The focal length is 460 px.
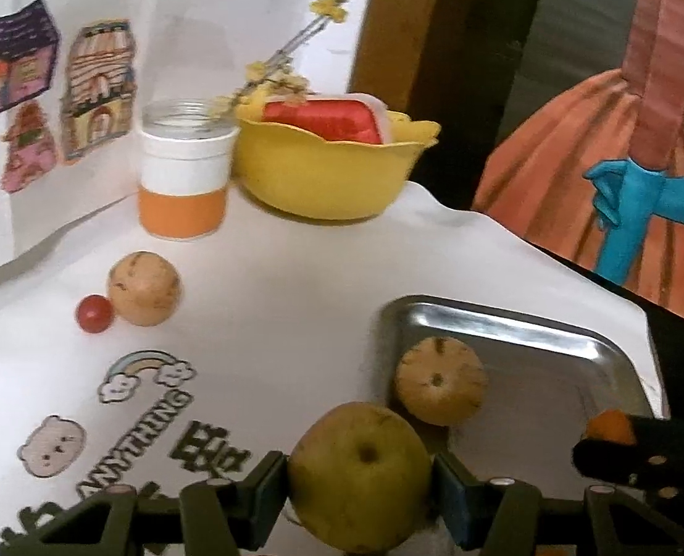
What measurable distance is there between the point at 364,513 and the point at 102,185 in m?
0.33

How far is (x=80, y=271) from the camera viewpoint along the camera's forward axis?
31.2 centimetres

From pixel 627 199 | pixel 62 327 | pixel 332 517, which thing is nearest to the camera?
pixel 332 517

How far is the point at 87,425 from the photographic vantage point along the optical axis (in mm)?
205

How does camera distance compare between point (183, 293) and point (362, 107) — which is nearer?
point (183, 293)

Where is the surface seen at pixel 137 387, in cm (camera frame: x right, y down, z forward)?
(-11.7, 5.8, 23.5)

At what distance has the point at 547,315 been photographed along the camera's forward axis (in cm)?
39.0

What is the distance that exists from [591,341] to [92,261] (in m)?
0.40

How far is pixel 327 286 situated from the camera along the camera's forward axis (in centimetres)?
35.8

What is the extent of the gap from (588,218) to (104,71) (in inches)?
28.08

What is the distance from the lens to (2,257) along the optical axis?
24.4cm

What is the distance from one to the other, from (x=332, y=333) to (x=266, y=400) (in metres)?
0.08

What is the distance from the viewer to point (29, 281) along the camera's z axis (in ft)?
0.93

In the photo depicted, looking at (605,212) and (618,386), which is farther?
(605,212)

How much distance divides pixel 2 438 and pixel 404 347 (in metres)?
0.26

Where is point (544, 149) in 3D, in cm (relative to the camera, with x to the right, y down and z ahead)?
(32.3, -21.9, 67.6)

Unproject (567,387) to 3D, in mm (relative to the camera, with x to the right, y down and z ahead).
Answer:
(164, 75, 296)

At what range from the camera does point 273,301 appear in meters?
0.33

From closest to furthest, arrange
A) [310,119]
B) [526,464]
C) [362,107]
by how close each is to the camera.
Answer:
[526,464] < [362,107] < [310,119]

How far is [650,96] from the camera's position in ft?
1.83

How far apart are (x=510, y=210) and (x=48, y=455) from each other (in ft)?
2.44

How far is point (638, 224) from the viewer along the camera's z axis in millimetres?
652
